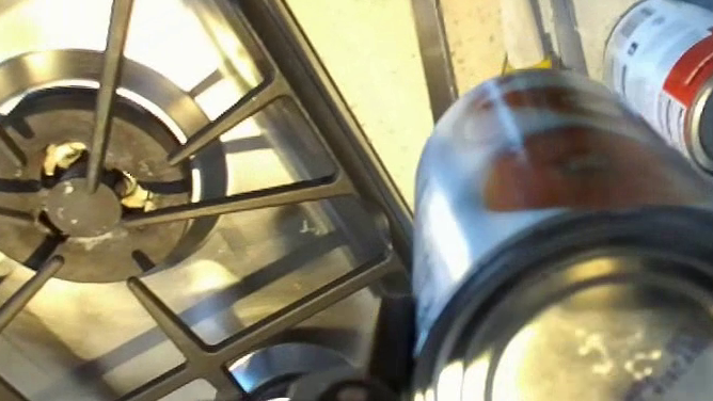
- distance camera to point x=462, y=163: 17.1 centimetres
- depth at point x=323, y=150: 46.7 centimetres
- point x=511, y=243 / point x=9, y=208 distance: 40.4 centimetres
- straight-line distance point x=323, y=150 to point x=12, y=308: 19.6 centimetres
